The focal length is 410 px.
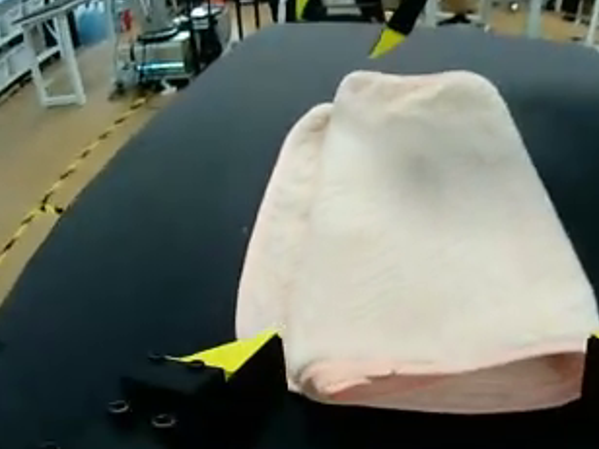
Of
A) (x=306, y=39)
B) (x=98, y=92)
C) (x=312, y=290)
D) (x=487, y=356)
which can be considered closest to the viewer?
(x=487, y=356)

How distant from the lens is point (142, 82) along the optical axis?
235.1cm

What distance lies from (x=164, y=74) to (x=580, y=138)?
234.4 centimetres

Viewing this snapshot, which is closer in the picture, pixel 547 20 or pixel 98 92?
pixel 98 92

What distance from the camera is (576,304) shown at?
16.7 centimetres

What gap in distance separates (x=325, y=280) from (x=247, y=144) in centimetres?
23.2

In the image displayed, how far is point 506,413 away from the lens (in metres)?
0.186

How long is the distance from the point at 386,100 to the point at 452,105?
62mm

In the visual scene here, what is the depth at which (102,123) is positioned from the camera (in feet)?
7.080

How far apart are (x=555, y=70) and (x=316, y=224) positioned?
0.488m

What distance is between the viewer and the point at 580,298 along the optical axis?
0.556 feet

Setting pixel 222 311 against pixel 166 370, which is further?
pixel 222 311

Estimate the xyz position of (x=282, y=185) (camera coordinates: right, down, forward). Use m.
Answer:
(-0.014, -0.032, 0.346)

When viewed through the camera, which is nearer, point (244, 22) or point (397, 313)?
point (397, 313)

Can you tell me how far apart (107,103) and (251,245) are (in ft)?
8.144

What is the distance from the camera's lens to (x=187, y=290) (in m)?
0.281

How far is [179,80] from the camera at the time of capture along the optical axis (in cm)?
230.4

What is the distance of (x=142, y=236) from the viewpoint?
32.7 centimetres

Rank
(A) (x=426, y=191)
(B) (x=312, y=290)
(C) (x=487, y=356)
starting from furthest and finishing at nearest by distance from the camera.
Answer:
1. (A) (x=426, y=191)
2. (B) (x=312, y=290)
3. (C) (x=487, y=356)

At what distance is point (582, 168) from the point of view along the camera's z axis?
0.322 metres

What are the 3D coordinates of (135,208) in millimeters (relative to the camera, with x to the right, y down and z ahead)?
(-151, -10, 354)

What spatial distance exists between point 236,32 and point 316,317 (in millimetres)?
2847

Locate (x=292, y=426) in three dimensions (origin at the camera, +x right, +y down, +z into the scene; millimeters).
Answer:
(-10, 108, 204)
